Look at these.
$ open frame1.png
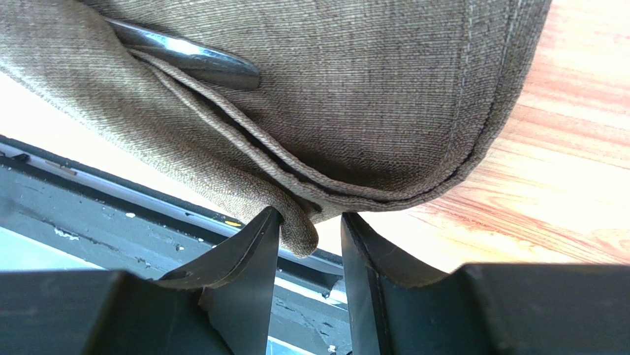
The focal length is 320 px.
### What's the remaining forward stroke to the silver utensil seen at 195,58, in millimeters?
30 mm

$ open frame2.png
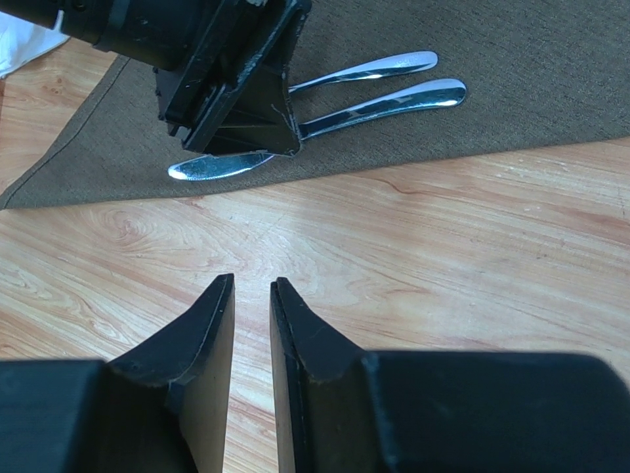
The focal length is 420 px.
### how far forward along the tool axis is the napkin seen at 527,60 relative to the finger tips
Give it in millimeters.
170 mm

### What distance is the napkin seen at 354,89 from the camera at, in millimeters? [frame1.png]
112 mm

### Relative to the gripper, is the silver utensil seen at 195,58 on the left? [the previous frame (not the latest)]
yes

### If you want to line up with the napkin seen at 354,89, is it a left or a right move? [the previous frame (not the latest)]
right

